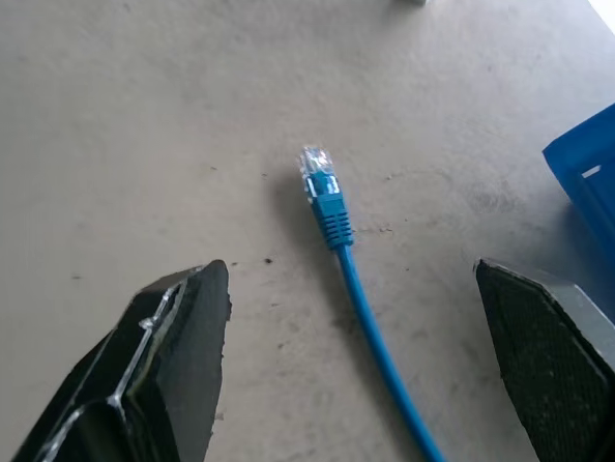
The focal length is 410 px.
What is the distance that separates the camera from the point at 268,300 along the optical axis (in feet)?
0.50

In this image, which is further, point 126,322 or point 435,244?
point 435,244

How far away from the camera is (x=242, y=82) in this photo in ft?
0.63

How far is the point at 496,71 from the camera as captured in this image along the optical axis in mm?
198

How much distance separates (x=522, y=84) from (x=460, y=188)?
68 millimetres

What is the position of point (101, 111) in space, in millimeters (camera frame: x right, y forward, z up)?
(-94, 186, 55)

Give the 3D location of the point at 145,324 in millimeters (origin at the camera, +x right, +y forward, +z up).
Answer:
(-27, 67, -15)

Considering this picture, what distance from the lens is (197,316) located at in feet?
0.25

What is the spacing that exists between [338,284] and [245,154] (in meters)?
0.07

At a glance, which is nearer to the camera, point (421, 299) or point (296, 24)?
point (421, 299)

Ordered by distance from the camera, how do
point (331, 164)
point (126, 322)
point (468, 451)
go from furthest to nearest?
point (331, 164) > point (468, 451) > point (126, 322)

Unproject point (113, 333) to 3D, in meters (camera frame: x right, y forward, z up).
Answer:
(-0.031, 0.066, -0.017)

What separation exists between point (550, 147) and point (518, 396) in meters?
0.11

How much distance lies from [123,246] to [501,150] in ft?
0.54

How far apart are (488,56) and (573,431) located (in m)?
0.19

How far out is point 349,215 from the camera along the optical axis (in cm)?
16.8

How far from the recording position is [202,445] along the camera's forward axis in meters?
0.08

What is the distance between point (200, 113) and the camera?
7.31 inches

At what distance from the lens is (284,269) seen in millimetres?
158

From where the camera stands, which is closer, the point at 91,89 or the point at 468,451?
the point at 468,451

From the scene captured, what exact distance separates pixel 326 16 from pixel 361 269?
0.449 feet

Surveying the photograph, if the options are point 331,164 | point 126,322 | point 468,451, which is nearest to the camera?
point 126,322

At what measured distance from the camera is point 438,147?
181 millimetres
